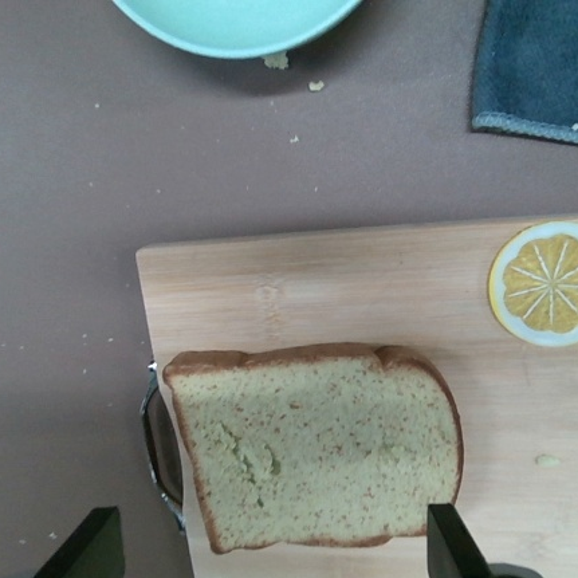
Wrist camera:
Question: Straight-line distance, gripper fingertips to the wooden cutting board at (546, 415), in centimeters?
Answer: 16.0 centimeters

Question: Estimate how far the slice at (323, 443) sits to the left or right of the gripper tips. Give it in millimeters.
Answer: 19 millimeters to the right

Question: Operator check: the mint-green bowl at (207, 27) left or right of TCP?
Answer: Left

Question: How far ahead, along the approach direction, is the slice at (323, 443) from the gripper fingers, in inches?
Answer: 4.0 inches

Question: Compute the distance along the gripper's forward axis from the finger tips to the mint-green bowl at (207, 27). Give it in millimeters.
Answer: 71 millimeters

